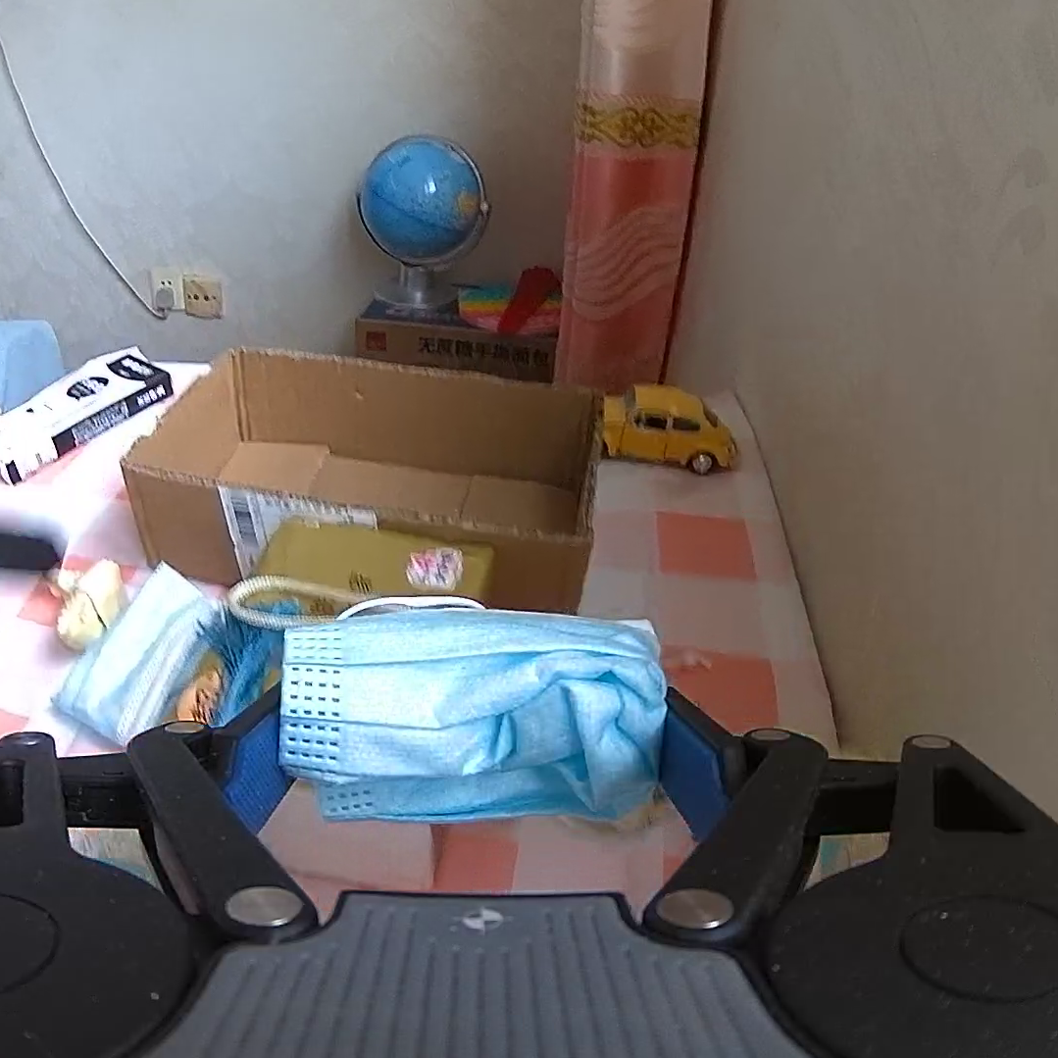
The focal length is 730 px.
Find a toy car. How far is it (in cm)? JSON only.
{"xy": [651, 423], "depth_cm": 46.5}
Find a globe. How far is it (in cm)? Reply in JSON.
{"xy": [422, 205], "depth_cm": 104.4}
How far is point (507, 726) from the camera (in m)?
0.12
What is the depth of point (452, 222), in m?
1.07
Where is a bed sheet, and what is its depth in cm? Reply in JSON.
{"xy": [667, 541], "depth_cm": 41.2}
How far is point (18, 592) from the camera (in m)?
0.35
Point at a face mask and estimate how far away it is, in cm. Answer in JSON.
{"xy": [417, 714], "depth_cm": 11.7}
